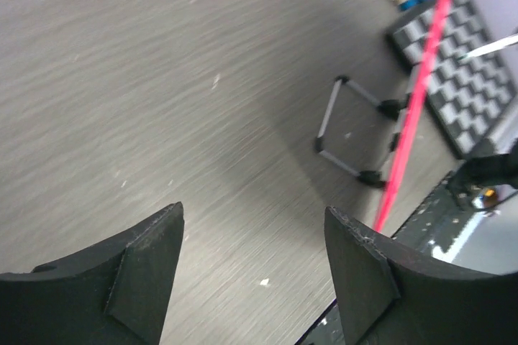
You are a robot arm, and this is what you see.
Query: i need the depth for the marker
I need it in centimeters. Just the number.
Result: 31.7
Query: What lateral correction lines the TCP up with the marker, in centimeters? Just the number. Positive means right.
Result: 26.7
